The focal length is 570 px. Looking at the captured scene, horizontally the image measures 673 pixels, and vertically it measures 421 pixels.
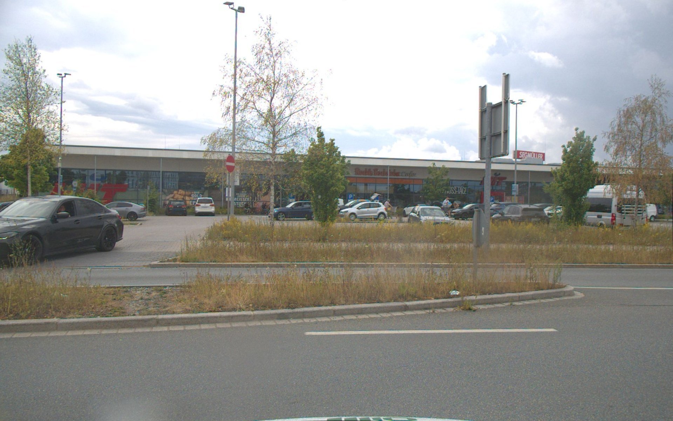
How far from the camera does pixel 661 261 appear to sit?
15113mm

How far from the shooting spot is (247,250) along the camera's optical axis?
14.1 m

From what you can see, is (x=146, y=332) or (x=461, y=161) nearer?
(x=146, y=332)

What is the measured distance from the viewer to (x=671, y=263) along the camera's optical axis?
1474 centimetres

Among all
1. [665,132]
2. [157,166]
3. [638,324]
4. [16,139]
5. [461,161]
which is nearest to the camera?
[638,324]

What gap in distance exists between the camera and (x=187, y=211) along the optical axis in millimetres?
53564

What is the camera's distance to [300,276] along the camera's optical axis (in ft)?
26.2

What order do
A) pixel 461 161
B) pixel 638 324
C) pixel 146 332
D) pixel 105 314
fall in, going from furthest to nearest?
pixel 461 161
pixel 638 324
pixel 105 314
pixel 146 332

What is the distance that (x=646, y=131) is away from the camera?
22.5 m

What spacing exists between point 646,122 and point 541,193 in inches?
222

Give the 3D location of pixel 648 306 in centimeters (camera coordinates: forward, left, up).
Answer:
(843, -456, -141)

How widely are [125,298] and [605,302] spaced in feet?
23.4

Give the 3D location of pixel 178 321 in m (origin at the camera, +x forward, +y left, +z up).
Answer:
(6.51, 1.87, -1.26)

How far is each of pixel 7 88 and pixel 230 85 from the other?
794 cm

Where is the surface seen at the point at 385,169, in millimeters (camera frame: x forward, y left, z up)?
(71268, -5520, 4513)

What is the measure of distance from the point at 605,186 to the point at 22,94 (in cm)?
2304

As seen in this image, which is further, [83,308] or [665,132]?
[665,132]

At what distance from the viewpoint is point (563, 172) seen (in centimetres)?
2900

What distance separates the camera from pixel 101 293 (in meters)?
8.06

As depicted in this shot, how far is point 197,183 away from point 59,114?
44.3m

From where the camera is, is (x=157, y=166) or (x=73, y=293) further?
(x=157, y=166)

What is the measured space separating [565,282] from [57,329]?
8.93 metres

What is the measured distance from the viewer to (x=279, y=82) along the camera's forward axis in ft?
69.6
